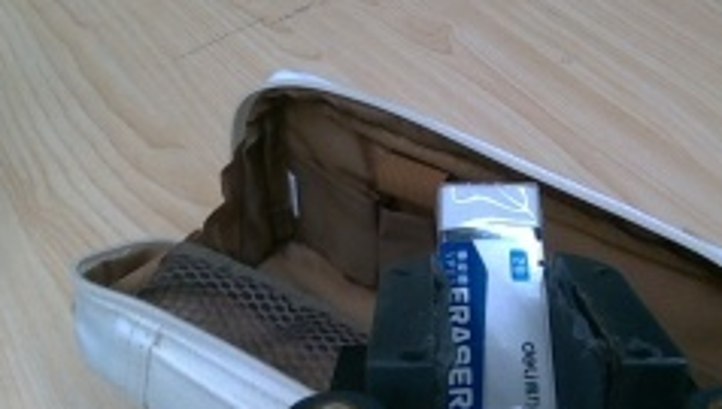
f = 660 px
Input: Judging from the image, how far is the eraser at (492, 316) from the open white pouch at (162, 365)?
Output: about 4.8 in
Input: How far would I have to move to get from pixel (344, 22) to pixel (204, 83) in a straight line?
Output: about 3.7 in
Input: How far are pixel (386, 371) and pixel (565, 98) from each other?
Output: about 12.7 in
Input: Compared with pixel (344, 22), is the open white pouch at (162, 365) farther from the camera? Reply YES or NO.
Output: NO
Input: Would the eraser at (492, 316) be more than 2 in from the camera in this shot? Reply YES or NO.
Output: YES
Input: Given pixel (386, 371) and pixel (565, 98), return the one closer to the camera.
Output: pixel (386, 371)
